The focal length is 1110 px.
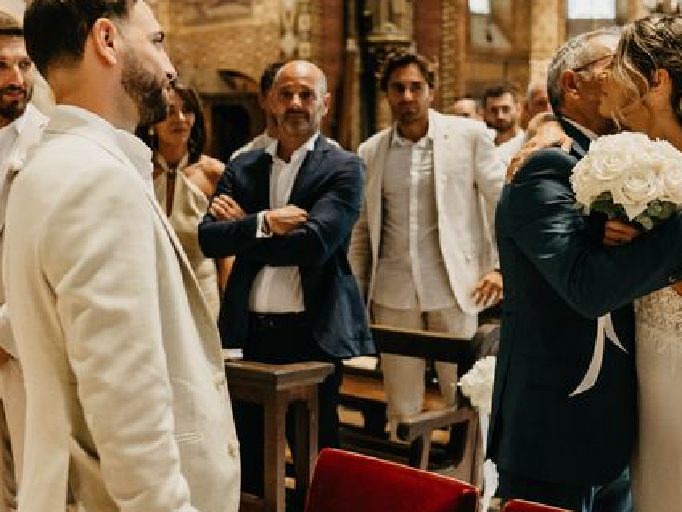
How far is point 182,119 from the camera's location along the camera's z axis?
437 centimetres

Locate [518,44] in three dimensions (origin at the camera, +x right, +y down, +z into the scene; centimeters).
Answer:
(285, -339, 1770)

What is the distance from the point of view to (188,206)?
432cm

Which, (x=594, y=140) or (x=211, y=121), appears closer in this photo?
(x=594, y=140)

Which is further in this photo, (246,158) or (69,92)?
(246,158)

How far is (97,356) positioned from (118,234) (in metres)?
0.18

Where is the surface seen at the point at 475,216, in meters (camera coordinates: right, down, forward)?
(0.57, -0.17, 4.67)

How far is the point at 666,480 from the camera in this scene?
7.78 feet

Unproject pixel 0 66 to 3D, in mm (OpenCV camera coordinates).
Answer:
(-972, -540, 3180)

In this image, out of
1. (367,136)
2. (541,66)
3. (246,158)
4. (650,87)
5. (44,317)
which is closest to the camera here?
(44,317)

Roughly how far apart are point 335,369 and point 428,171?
46.2 inches

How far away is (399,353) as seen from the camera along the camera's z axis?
416 cm

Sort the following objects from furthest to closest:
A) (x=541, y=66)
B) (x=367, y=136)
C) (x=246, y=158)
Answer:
1. (x=541, y=66)
2. (x=367, y=136)
3. (x=246, y=158)

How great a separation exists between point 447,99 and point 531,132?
10606 mm

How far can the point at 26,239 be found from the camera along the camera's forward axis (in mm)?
1706

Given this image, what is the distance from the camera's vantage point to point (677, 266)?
2.07 metres

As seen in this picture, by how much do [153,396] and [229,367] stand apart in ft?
5.48

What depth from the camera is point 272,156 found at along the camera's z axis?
12.8ft

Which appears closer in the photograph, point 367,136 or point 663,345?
point 663,345

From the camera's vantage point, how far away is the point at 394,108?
4.56 m

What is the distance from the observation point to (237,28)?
14.0m

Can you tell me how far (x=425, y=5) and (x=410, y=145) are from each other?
30.8 ft

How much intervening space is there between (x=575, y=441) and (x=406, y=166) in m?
2.50
